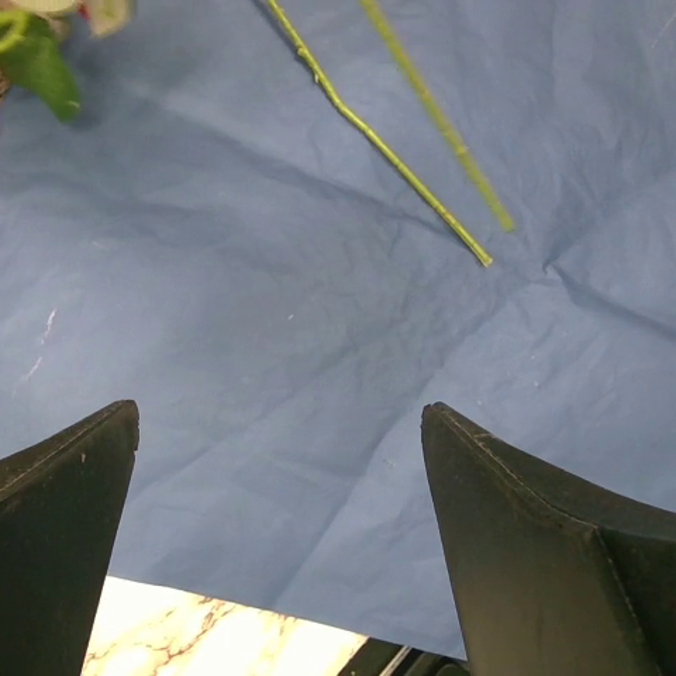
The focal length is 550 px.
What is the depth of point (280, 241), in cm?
34.5
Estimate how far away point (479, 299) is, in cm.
37.5
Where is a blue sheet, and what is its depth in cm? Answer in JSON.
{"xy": [202, 252], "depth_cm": 33.5}
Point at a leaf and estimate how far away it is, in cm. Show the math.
Pixel: (33, 64)
Edges: (18, 42), (79, 95)
Apparent size = sqrt((79 - 18)^2 + (95 - 42)^2) = 81 px
Actual size ≈ 3.9 cm
Distance = focal length * actual size / apparent size = 550 * 3.9 / 81 = 26.5 cm
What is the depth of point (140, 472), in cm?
32.9
